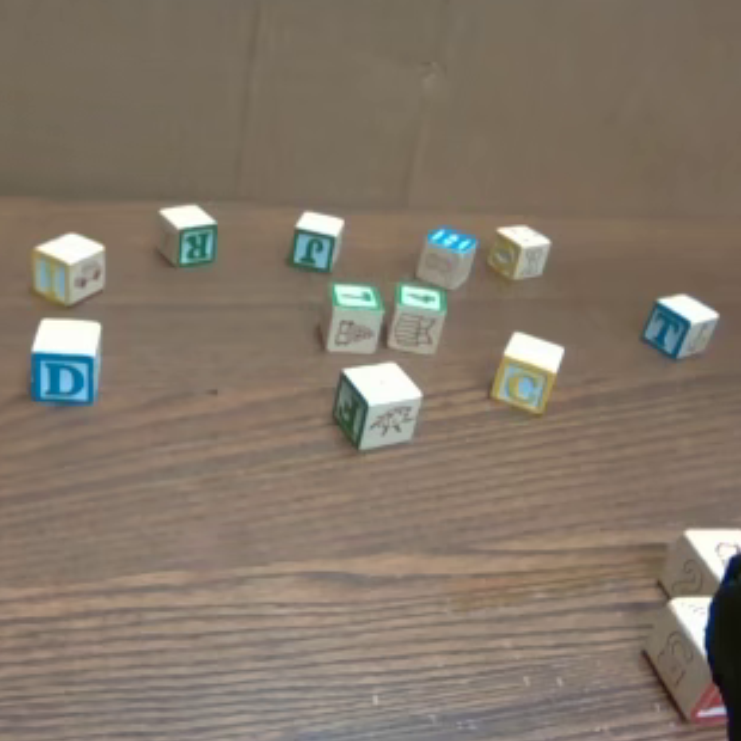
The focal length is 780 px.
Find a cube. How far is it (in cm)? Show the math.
Pixel: (680, 328)
Endpoints: (654, 313), (707, 340)
Size in pixels = √((707 - 654)² + (340 - 313)²) = 59 px
Physical size ≈ 3.7 cm
Distance from the camera = focal length · physical size / size in pixels = 780 · 3.7 / 59 = 48.9 cm
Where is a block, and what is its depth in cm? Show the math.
Pixel: (376, 412)
Endpoints: (333, 411), (421, 402)
Size in pixels = √((421 - 333)² + (411 - 402)²) = 88 px
Physical size ≈ 4.5 cm
Distance from the camera = focal length · physical size / size in pixels = 780 · 4.5 / 88 = 39.9 cm
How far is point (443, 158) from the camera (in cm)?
66.4
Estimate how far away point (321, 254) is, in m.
0.539
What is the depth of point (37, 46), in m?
0.546
